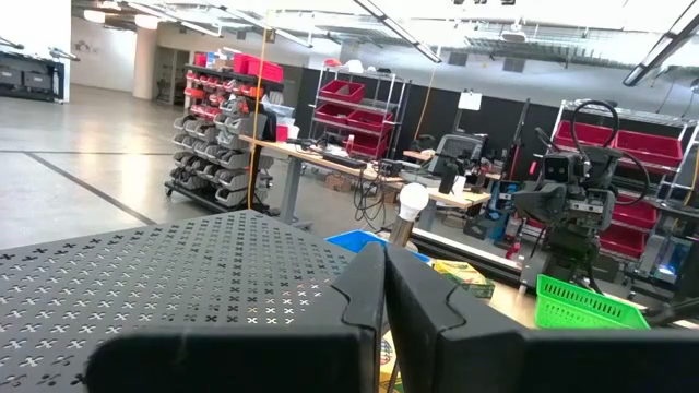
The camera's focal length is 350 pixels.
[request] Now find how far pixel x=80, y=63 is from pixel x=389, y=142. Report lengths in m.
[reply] around 4.897 m
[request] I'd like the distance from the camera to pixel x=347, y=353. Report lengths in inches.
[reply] around 1.4 in
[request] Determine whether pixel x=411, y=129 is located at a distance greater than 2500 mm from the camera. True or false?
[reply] true
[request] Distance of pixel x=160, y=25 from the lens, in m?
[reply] around 5.423 m
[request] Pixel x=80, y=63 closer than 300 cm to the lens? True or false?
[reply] false
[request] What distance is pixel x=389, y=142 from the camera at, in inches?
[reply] around 193.3 in
